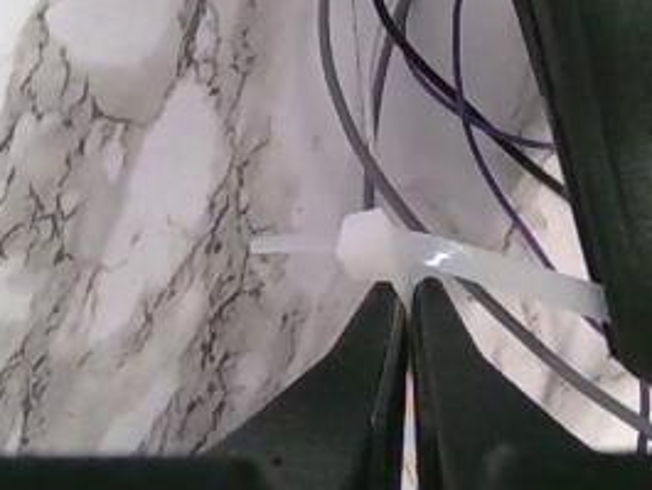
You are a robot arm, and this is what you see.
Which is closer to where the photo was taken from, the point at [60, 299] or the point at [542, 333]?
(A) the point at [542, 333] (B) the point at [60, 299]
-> A
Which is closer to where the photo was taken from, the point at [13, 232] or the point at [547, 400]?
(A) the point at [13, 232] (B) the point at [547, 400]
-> B
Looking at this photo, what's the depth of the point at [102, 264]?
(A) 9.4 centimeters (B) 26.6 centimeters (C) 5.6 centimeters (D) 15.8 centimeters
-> B
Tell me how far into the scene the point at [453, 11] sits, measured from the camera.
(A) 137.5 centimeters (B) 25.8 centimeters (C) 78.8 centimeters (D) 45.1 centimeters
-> B
